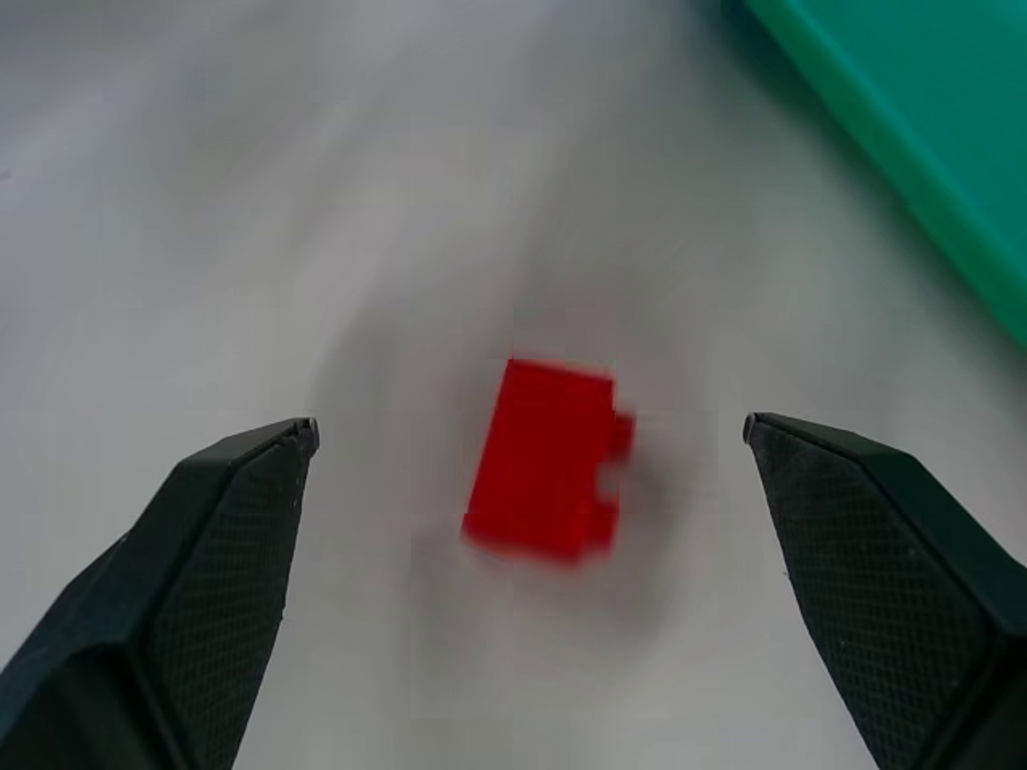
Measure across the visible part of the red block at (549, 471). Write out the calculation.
True span ≈ 3.3 cm
Edges: (532, 556), (570, 368)
Span in the image = √((570 - 532)² + (556 - 368)²) = 192 px
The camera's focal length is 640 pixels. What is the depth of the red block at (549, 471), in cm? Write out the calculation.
Depth = focal length · true span / span in the image = 640 · 3.3 / 192 = 11.0 cm
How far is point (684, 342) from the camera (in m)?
0.135
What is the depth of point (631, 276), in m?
0.143
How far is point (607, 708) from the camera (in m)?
0.106
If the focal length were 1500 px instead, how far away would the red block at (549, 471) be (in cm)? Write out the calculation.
Depth = focal length · true span / span in the image = 1500 · 3.3 / 192 = 25.8 cm
